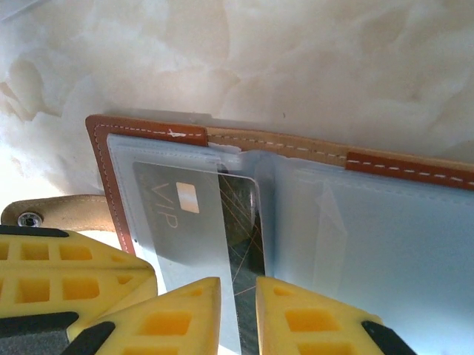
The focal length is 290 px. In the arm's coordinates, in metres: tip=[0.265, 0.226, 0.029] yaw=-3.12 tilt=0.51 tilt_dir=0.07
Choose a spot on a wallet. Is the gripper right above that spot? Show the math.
Wallet: pixel (367, 228)
Where the gripper would land: (256, 265)
Gap right in the image ~ 0.032 m
Gap up in the image ~ 0.024 m
Image right, in the arm's axes = (cos(yaw), sin(yaw)) = (cos(-3.12), sin(-3.12)) = (-1.000, -0.022)
Image up, in the arm's axes = (-sin(yaw), cos(yaw)) = (0.022, -1.000)
Move = gap right * image right + gap up * image up = 0.032 * (-1.000, -0.022) + 0.024 * (0.022, -1.000) = (-0.031, -0.025) m
Goal = tip + move = (0.265, 0.226) + (-0.031, -0.025) = (0.234, 0.201) m
Length of the move = sqrt((-0.031)**2 + (-0.025)**2) = 0.040 m
Lined up (within 0.02 m)? 0.040 >= 0.02, so no
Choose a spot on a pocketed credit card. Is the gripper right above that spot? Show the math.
Pocketed credit card: pixel (180, 197)
Where the gripper would land: (256, 265)
Gap right in the image ~ -0.033 m
Gap up in the image ~ 0.019 m
Image right, in the arm's axes = (cos(yaw), sin(yaw)) = (cos(-3.12), sin(-3.12)) = (-1.000, -0.022)
Image up, in the arm's axes = (-sin(yaw), cos(yaw)) = (0.022, -1.000)
Move = gap right * image right + gap up * image up = -0.033 * (-1.000, -0.022) + 0.019 * (0.022, -1.000) = (0.033, -0.018) m
Goal = tip + move = (0.265, 0.226) + (0.033, -0.018) = (0.298, 0.208) m
Length of the move = sqrt(0.033**2 + (-0.018)**2) = 0.038 m
Lined up (within 0.02 m)? 0.038 >= 0.02, so no
